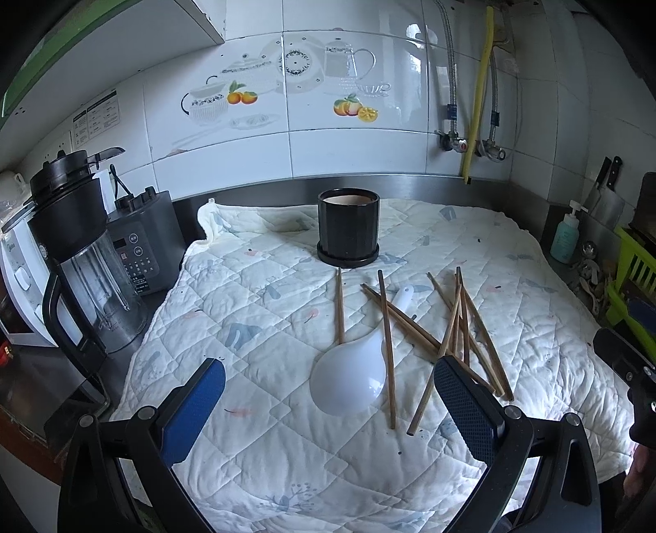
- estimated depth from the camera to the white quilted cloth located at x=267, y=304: 34.7 centimetres
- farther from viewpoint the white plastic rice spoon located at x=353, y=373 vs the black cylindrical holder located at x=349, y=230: The black cylindrical holder
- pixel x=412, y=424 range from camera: 20.0 centimetres
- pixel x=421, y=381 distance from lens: 23.6 centimetres
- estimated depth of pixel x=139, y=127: 36.2 centimetres
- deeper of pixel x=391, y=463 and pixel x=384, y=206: Pixel x=384, y=206
